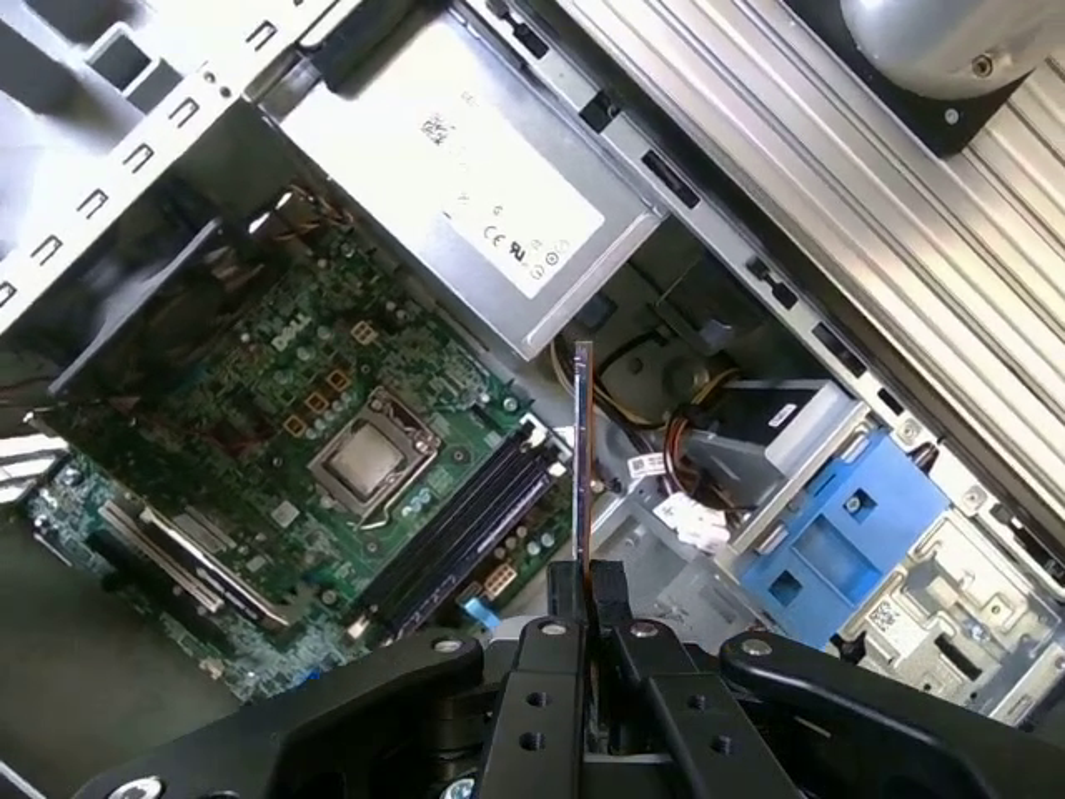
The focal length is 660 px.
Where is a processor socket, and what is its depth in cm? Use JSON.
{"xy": [386, 445], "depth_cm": 38.6}
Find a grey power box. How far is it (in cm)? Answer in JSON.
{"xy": [771, 425], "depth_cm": 27.6}
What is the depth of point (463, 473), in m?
0.394
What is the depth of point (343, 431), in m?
0.383
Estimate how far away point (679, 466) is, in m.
0.384
